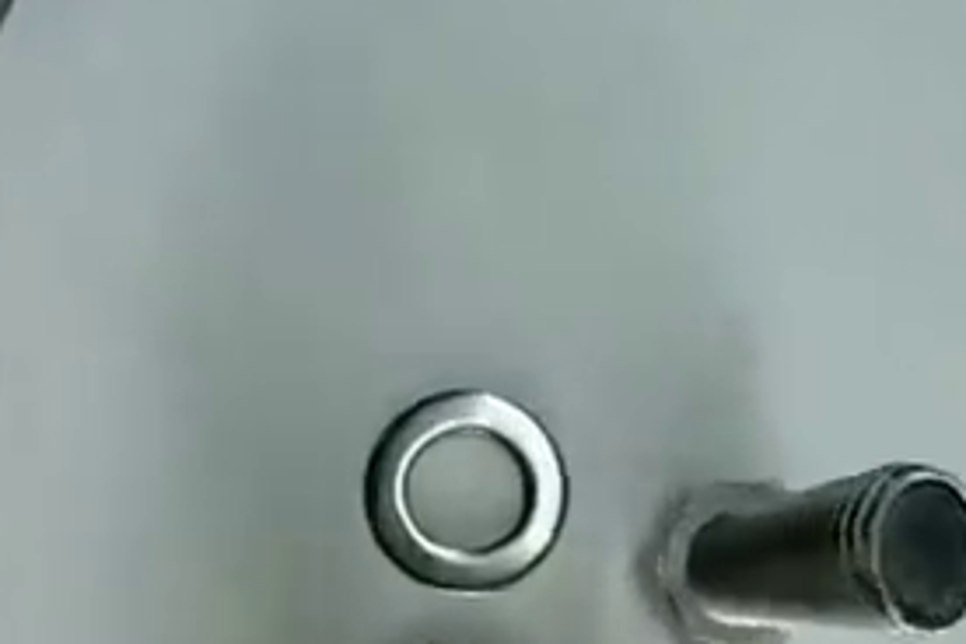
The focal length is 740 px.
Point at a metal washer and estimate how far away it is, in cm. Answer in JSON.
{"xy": [435, 561], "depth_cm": 13.0}
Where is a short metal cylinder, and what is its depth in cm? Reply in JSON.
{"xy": [880, 544], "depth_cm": 6.4}
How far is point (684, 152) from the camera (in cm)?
14.7
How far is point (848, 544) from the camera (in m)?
0.07
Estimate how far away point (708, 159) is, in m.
0.15
